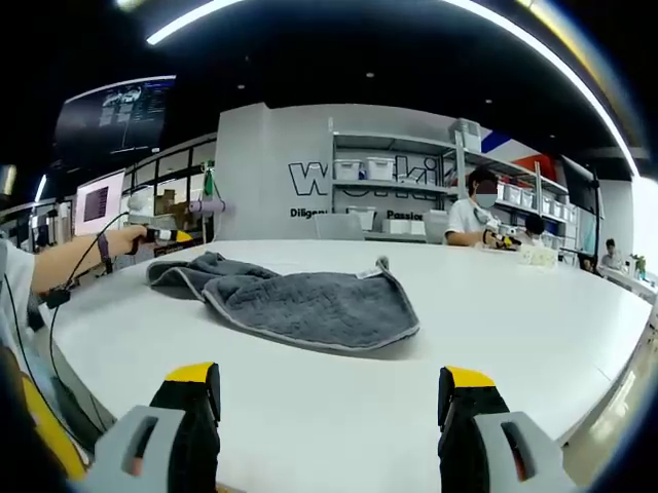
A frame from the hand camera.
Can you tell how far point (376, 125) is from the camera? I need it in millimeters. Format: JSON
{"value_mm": 2923}
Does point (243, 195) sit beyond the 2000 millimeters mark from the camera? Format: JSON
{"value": true}
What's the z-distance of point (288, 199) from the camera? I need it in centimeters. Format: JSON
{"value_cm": 317.9}
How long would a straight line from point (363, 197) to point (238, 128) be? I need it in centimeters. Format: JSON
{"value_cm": 243.9}
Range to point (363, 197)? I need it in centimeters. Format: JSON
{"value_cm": 321.1}
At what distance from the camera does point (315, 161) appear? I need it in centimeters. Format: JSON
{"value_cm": 307.2}
